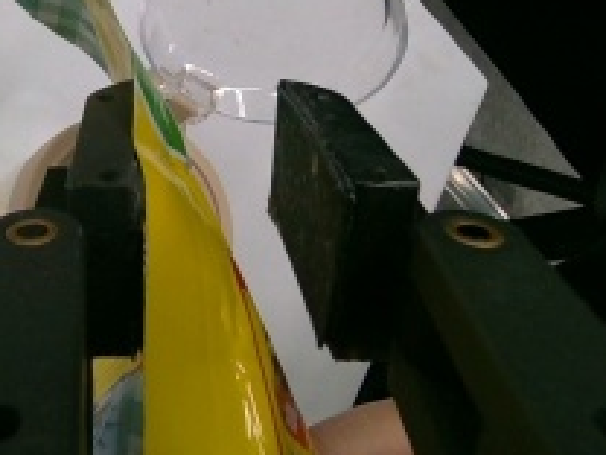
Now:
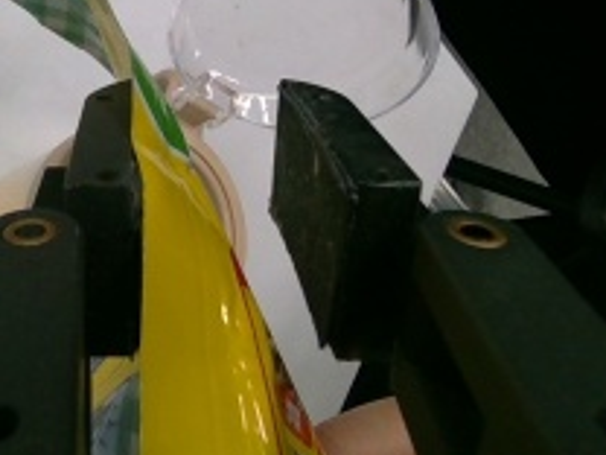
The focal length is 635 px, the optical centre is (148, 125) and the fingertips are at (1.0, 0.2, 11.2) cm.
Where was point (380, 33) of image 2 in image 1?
[353, 23]
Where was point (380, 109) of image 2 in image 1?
[358, 99]
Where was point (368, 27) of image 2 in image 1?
[341, 17]
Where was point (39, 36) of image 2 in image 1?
[32, 37]
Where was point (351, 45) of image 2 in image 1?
[324, 35]
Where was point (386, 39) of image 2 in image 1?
[359, 28]
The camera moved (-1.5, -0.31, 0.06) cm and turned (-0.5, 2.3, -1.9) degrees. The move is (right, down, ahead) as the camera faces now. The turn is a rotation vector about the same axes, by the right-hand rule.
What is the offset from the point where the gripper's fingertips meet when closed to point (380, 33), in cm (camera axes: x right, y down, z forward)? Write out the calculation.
Match in image 1: (353, 23)
Lens distortion: small
Corrected for the turn = (353, 23) rotated by (0.5, -2.3, 1.9) degrees = (329, 25)
Parallax in x = 329 − 380 = -51 px
Pixels from centre = 329 − 148 = 181 px
Depth = (focal length × move right − pixels from centre × move ahead) ÷ parallax = (635 × (-1.5) − 181 × 0.06) ÷ (-51) = (-952.5 − 10.86) ÷ (-51) = -963.36 ÷ (-51) = 18.9 cm
Right of the camera = (x − centre x) × depth ÷ focal length = (380 − 148) × 18.9 ÷ 635 = 6.9 cm
Down from the camera = (y − centre y) × depth ÷ focal length = (33 − 125) × 18.9 ÷ 635 = -2.7 cm
Offset = (right, down, depth) − fingertips = (6.9, -2.7, 18.9) − (1.0, 0.2, 11.2) = (5.9, -2.9, 7.7) cm
Is that point where the fingertips would close? no
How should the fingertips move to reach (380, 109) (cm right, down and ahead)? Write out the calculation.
Match in image 1: (358, 99)
Lens distortion: small
Corrected for the turn = (358, 99) rotated by (0.5, -2.3, 1.9) degrees = (331, 100)
Parallax in x = 331 − 380 = -49 px
Pixels from centre = 331 − 148 = 183 px
Depth = (focal length × move right − pixels from centre × move ahead) ÷ parallax = (635 × (-1.5) − 183 × 0.06) ÷ (-49) = (-952.5 − 10.98) ÷ (-49) = -963.48 ÷ (-49) = 19.7 cm
Right of the camera = (x − centre x) × depth ÷ focal length = (380 − 148) × 19.7 ÷ 635 = 7.2 cm
Down from the camera = (y − centre y) × depth ÷ focal length = (109 − 125) × 19.7 ÷ 635 = -0.5 cm
Offset = (right, down, depth) − fingertips = (7.2, -0.5, 19.7) − (1.0, 0.2, 11.2) = (6.2, -0.7, 8.5) cm
Is that point where the fingertips would close? no
